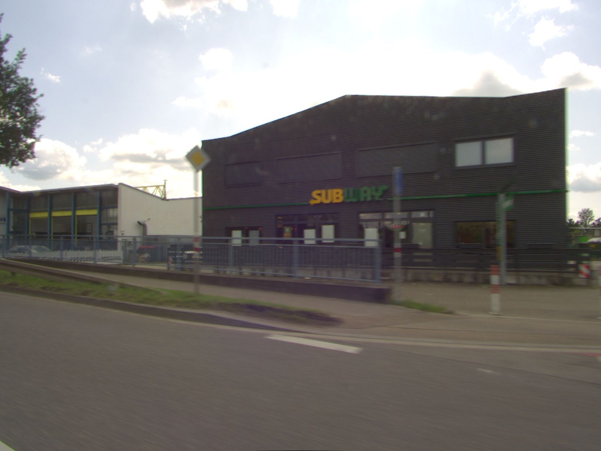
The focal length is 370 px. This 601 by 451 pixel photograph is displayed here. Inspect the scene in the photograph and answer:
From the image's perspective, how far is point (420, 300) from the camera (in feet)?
33.7

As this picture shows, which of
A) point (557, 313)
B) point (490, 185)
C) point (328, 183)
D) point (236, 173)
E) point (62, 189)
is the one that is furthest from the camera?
point (62, 189)

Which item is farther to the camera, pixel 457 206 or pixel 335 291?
pixel 457 206

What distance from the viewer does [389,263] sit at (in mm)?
14530

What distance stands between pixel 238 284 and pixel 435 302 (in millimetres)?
5354

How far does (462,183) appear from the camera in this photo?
53.5ft

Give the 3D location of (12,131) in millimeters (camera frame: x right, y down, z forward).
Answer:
(-11468, -3587, 14665)

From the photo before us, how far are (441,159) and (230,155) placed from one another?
11.4 metres

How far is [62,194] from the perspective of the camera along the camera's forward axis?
108 ft

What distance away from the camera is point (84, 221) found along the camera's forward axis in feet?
136

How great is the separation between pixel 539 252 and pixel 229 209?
15.0 meters

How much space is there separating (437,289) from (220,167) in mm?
14195

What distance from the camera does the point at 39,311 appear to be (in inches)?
270

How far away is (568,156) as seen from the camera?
14847 mm

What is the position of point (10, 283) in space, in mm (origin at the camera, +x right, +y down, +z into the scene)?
(-7417, 1422, 9371)

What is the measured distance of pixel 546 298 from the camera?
1014cm

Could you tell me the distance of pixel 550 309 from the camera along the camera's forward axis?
8.65m

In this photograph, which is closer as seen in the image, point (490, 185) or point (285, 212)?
point (490, 185)

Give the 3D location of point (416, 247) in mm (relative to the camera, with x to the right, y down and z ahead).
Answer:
(4423, 804, 14099)

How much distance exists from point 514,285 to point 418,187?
5912 mm

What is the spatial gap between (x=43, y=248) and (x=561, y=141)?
2173cm

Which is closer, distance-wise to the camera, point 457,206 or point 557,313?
point 557,313

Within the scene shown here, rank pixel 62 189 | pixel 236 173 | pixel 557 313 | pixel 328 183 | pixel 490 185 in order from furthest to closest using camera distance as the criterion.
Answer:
pixel 62 189
pixel 236 173
pixel 328 183
pixel 490 185
pixel 557 313
